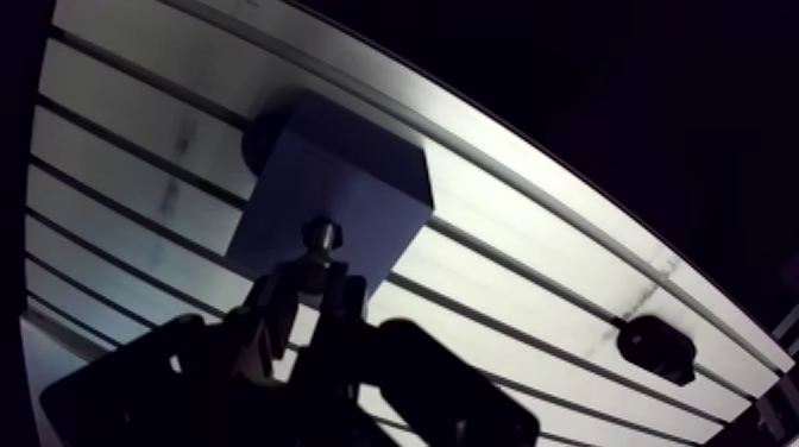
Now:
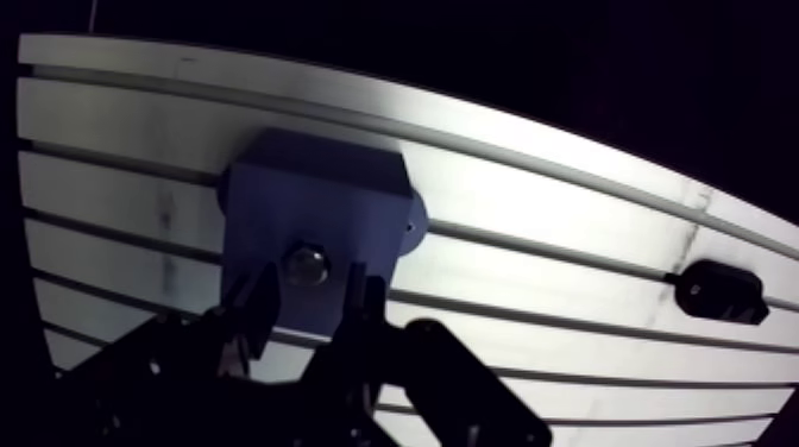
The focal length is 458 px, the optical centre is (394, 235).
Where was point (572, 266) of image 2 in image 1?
[537, 288]
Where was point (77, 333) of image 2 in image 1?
[59, 226]
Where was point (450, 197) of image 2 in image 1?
[452, 199]
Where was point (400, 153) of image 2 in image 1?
[422, 149]
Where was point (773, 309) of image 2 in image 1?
[699, 376]
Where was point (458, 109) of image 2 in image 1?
[485, 126]
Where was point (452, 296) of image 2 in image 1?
[430, 286]
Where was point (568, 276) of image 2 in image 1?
[532, 295]
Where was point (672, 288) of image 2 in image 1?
[617, 331]
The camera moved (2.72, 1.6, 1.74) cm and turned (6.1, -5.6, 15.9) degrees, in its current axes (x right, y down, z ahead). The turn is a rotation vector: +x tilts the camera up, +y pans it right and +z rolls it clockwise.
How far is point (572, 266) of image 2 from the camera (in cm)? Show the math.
Same point in image 1: (537, 288)
Lens distortion: too large to triangulate
Estimated depth ≈ 27.9 cm
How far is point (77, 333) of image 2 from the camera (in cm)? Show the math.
Same point in image 1: (59, 226)
Lens distortion: too large to triangulate
Estimated depth ≈ 29.2 cm
